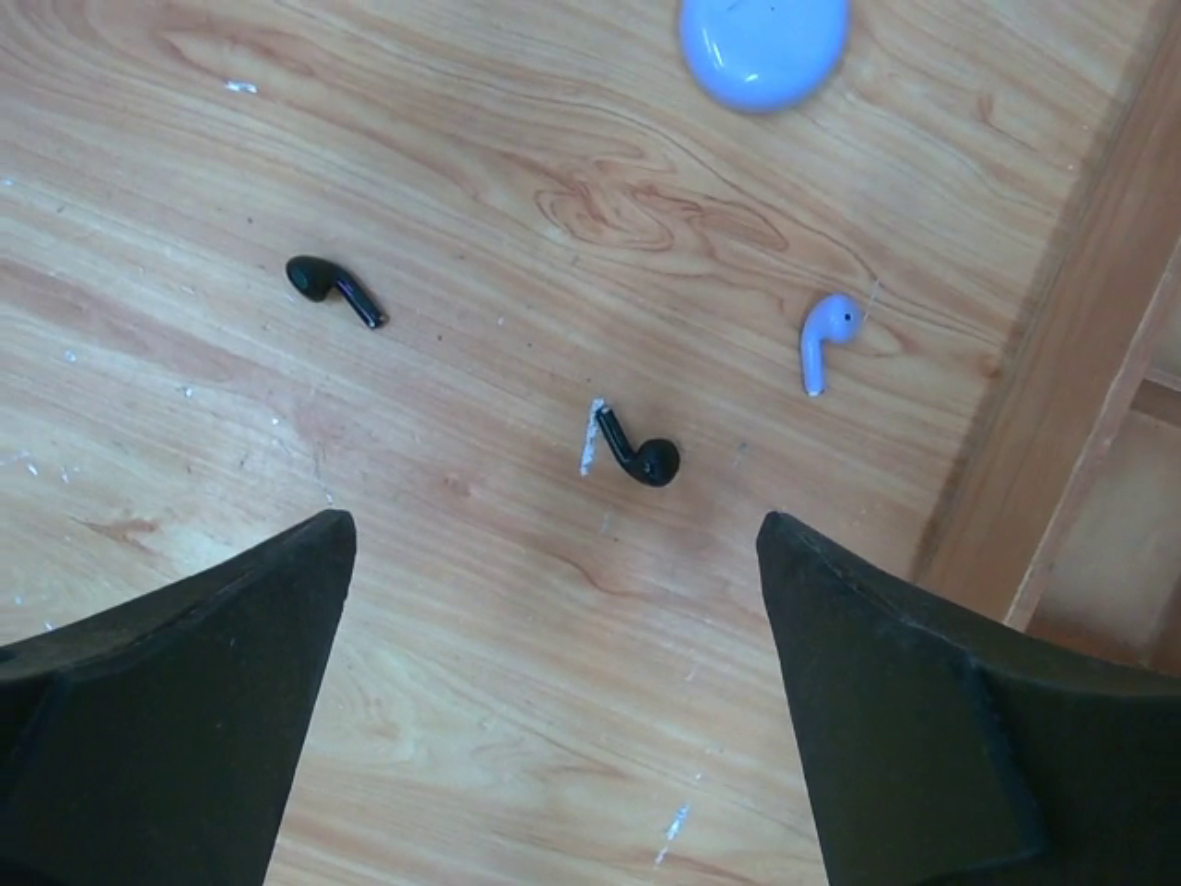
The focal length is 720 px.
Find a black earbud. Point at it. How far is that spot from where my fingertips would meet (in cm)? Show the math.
Where the fingertips would meet: pixel (553, 533), depth ≈ 14.9 cm
Black earbud: pixel (314, 275), depth ≈ 22.2 cm
Forward = object depth − fingertip depth = 22.2 − 14.9 = 7.3 cm
Right of the fingertips ≈ -7.8 cm
Down from the fingertips ≈ -7.0 cm
Straight-line distance = √(forward² + right² + down²) = √(7.3² + (-7.8)² + (-7.0)²) = 12.8 cm
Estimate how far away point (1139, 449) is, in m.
0.239
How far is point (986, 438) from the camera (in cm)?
23.8
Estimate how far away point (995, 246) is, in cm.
23.6
